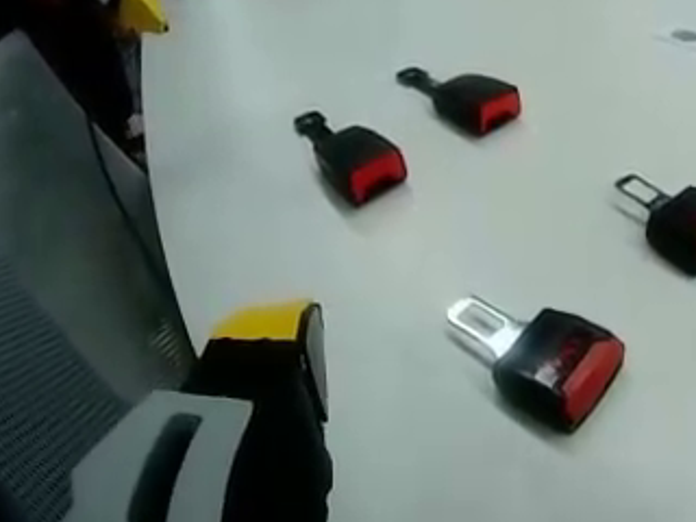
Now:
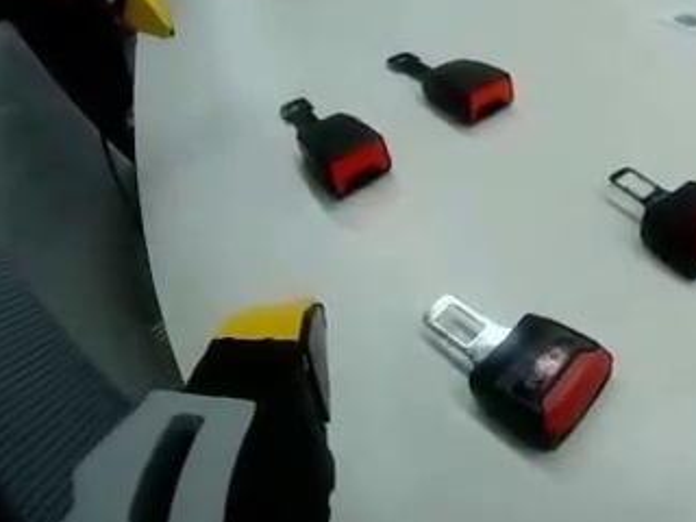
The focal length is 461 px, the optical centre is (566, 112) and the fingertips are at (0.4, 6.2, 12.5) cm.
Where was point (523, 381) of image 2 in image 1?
[544, 368]
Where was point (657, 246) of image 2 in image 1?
[662, 247]
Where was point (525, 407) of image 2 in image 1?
[547, 392]
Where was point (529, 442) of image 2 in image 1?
[550, 426]
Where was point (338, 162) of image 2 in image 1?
[357, 171]
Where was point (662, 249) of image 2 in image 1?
[666, 249]
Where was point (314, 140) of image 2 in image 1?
[331, 151]
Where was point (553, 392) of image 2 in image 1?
[572, 378]
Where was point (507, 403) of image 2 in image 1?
[530, 390]
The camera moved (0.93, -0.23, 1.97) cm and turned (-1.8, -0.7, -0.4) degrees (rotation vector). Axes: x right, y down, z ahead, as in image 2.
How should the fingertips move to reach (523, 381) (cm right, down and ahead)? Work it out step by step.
Match in image 1: (544, 368)
Lens distortion: too large to triangulate
Estimated depth ≈ 16.6 cm
Right of the camera ≈ -1.8 cm
Down from the camera ≈ 11.1 cm
From the fingertips = (right, down, depth) - fingertips = (-1.8, 11.1, 16.6) - (0.4, 6.2, 12.5) = (-2.2, 4.9, 4.1) cm
Is that point where the fingertips would close? no
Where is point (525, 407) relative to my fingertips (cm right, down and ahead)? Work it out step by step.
Match in image 1: (547, 392)
Lens distortion: too large to triangulate
Estimated depth ≈ 15.7 cm
Right of the camera ≈ -1.7 cm
Down from the camera ≈ 11.9 cm
From the fingertips = (right, down, depth) - fingertips = (-1.7, 11.9, 15.7) - (0.4, 6.2, 12.5) = (-2.1, 5.7, 3.2) cm
Is that point where the fingertips would close? no
